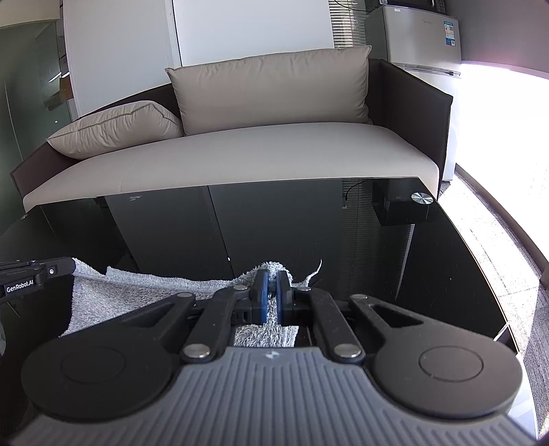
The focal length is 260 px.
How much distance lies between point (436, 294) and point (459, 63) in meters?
1.304

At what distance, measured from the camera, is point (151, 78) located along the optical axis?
1319 millimetres

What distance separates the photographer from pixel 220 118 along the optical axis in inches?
44.14

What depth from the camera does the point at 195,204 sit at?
44.9 centimetres

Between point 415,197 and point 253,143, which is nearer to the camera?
point 415,197

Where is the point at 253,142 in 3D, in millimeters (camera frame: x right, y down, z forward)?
(-68, -271, 887)

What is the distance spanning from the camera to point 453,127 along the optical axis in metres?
1.089

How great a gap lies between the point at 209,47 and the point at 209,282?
144.3cm

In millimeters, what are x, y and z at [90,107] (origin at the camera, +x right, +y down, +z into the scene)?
(-1376, -836, 1444)

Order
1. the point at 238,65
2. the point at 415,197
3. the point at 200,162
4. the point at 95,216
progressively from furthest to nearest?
the point at 238,65 → the point at 200,162 → the point at 95,216 → the point at 415,197

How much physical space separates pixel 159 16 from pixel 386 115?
1448 millimetres

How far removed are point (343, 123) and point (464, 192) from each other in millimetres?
893

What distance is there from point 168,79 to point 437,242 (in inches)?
63.55

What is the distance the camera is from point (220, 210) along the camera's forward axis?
0.419m

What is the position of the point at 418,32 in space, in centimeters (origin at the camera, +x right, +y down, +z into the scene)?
(70.0, -88.8, 82.5)

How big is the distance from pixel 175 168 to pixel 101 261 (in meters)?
0.492

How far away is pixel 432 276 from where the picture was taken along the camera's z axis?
23.5 cm

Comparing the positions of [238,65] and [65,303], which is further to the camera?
[238,65]

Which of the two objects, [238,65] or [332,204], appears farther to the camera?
[238,65]

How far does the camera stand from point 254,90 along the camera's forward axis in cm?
102.5

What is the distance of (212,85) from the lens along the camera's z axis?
3.447 ft

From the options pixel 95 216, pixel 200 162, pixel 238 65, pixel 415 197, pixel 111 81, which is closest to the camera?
pixel 415 197

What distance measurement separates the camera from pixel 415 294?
221mm
